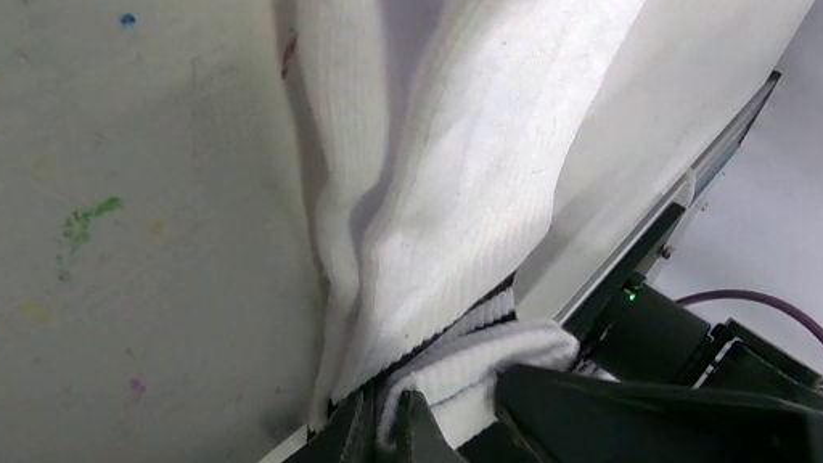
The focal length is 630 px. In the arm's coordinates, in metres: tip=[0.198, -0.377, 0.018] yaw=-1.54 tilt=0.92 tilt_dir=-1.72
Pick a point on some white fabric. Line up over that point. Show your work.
White fabric: at (539, 15)
Going straight down, the gripper lands at: (357, 376)
Offset right in the image ≈ 0.043 m
Offset up in the image ≈ 0.076 m
Image right, in the arm's axes = (cos(yaw), sin(yaw)) = (cos(-1.54), sin(-1.54)) = (0.031, -1.000)
Image up, in the arm's axes = (-sin(yaw), cos(yaw)) = (1.000, 0.031)
Move = offset right × image right + offset up × image up = 0.043 × (0.031, -1.000) + 0.076 × (1.000, 0.031) = (0.077, -0.041) m
Goal = tip + move = (0.198, -0.377) + (0.077, -0.041) = (0.275, -0.418) m
Length of the move = √(0.077² + (-0.041)²) = 0.087 m
Lined up to begin with (within 0.02 m)? 0.087 ≥ 0.02, so no
